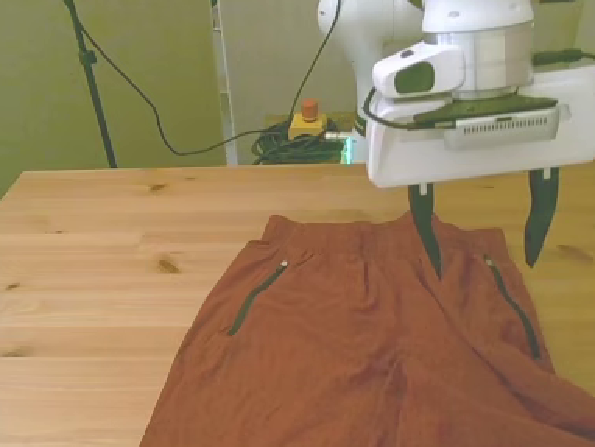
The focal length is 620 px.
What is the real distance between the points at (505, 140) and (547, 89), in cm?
5.1
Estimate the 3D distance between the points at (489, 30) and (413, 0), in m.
0.080
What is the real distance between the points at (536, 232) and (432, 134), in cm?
13.4
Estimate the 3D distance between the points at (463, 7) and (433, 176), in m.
0.138
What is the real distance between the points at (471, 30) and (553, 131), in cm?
11.8
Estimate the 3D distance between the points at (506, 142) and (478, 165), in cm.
2.9
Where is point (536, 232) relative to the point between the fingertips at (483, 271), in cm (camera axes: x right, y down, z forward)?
3.8, -3.7, -2.7
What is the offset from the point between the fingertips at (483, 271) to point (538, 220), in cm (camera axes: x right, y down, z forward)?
3.8, -4.8, -3.1
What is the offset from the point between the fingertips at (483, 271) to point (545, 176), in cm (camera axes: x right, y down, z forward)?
3.9, -8.5, -4.6
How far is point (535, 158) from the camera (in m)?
0.509
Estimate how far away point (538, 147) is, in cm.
50.6
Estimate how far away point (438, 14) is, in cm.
46.3
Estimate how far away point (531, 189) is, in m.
0.527
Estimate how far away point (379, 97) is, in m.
0.480
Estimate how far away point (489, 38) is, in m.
0.451
